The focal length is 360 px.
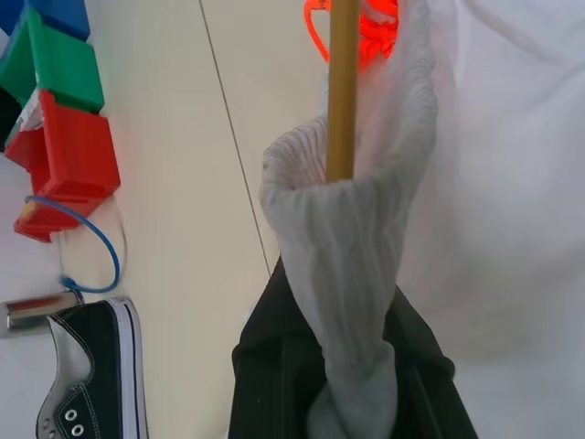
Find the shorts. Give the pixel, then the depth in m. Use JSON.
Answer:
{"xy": [352, 303], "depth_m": 0.066}

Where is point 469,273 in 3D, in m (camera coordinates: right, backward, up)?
(0.091, -0.183, -0.027)

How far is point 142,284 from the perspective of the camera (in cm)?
40.1

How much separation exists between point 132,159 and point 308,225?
16.35 inches

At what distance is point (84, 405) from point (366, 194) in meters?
0.429

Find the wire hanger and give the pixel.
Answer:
(343, 91)

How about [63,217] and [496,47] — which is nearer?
[496,47]

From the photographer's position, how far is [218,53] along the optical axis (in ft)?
1.070

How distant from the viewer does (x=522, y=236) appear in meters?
0.169

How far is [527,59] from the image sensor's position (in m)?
0.166

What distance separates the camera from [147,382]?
385 mm

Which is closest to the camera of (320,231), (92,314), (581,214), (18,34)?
(320,231)

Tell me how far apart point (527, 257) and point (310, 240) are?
149 mm

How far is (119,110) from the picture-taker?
1.477 ft

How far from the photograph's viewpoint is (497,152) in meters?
0.174

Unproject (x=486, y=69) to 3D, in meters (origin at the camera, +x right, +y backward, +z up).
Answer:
(0.096, -0.175, 0.076)

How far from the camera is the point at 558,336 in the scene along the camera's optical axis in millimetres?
162

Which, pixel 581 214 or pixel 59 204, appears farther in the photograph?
pixel 59 204

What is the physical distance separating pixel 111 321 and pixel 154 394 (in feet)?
0.293
